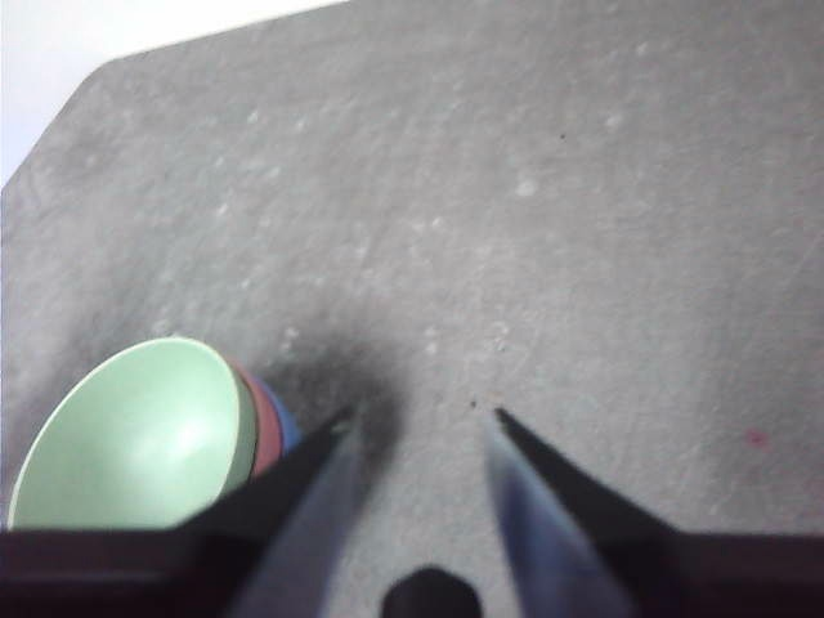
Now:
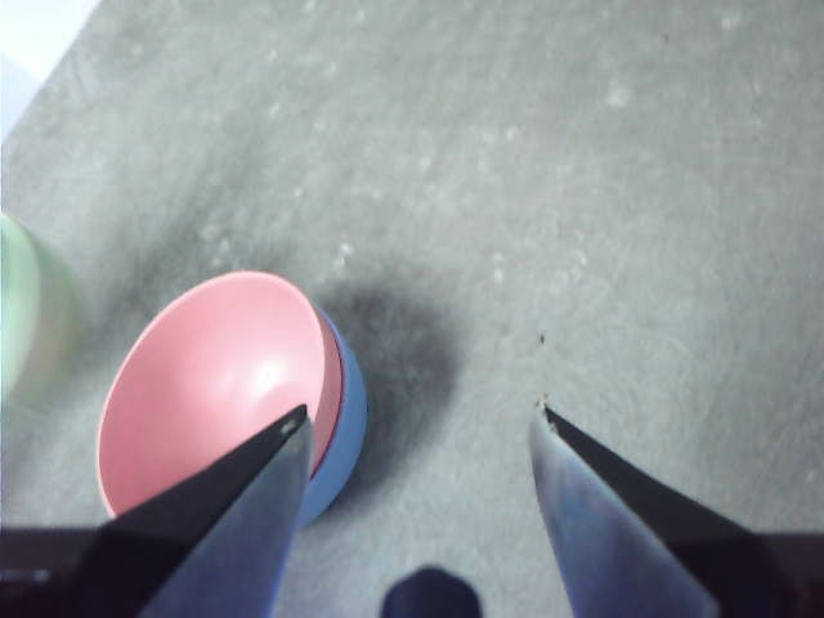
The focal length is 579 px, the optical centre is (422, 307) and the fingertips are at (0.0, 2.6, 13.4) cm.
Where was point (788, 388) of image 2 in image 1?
[687, 432]
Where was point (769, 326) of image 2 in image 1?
[666, 378]
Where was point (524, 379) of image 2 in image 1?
[459, 442]
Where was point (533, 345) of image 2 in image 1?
[466, 410]
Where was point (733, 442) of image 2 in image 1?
[644, 485]
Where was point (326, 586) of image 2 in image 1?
out of view
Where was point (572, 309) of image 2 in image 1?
[498, 374]
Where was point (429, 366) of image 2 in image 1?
[372, 438]
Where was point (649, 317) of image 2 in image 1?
[564, 377]
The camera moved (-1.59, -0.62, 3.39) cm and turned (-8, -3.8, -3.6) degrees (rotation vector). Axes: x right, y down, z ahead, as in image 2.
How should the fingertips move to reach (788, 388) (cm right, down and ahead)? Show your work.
Match in image 1: (687, 432)
Lens distortion: small
Corrected for the turn = (687, 432) rotated by (8, 3.8, 3.6) degrees = (722, 370)
Parallax in x = 722 - 788 = -66 px
Pixels from centre = 722 - 422 = 300 px
Depth = (focal length * move right - pixels from centre * move ahead) / parallax = (579 * (-1.59) - 300 * 3.39) / (-66) = (-920.61 - 1017) / (-66) = -1937.61 / (-66) = 29.4 cm
Right of the camera ~ 18.4 cm
Down from the camera ~ 4.1 cm
Offset = (right, down, depth) - fingertips = (18.4, 4.1, 29.4) - (0.0, 2.6, 13.4) = (18.4, 1.5, 16.0) cm
If I closed now, would that point be between the fingertips? no
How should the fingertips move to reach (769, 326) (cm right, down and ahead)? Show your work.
Match in image 1: (666, 378)
Lens distortion: small
Corrected for the turn = (666, 378) rotated by (8, 3.8, 3.6) degrees = (708, 314)
Parallax in x = 708 - 769 = -61 px
Pixels from centre = 708 - 422 = 286 px
Depth = (focal length * move right - pixels from centre * move ahead) / parallax = (579 * (-1.59) - 286 * 3.39) / (-61) = (-920.61 - 969.54) / (-61) = -1890.15 / (-61) = 31.0 cm
Right of the camera ~ 18.4 cm
Down from the camera ~ 1.0 cm
Offset = (right, down, depth) - fingertips = (18.4, 1.0, 31.0) - (0.0, 2.6, 13.4) = (18.4, -1.6, 17.6) cm
If I closed now, would that point be between the fingertips? no
